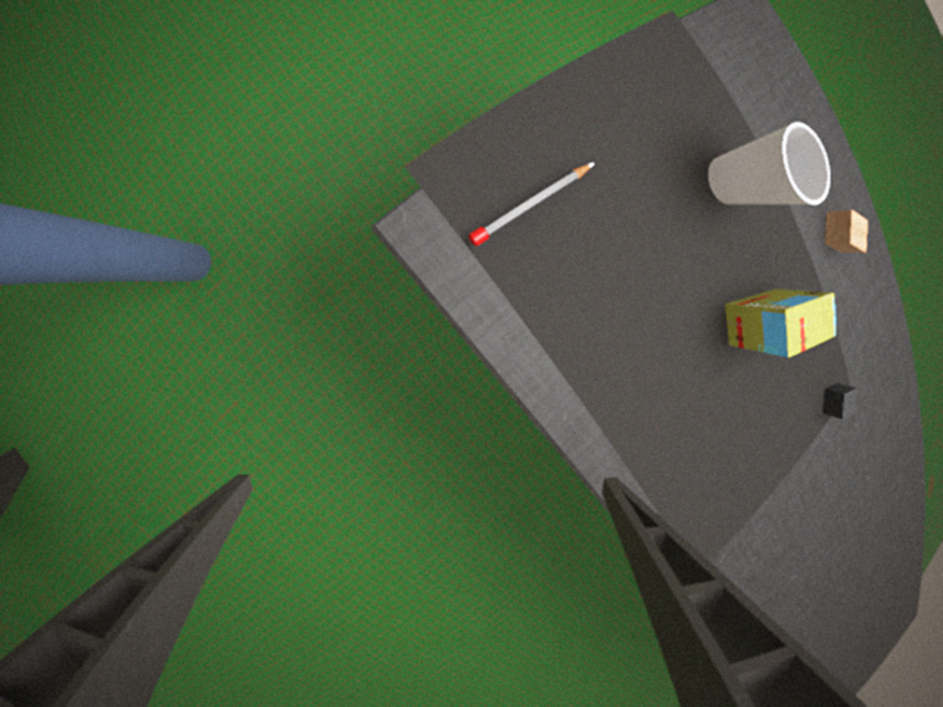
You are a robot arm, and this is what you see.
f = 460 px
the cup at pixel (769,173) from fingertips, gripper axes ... 0.264 meters to the right, then 0.119 meters up, then 0.225 meters forward
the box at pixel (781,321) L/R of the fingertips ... Right
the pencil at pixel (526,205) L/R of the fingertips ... Right
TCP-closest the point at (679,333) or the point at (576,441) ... The point at (576,441)
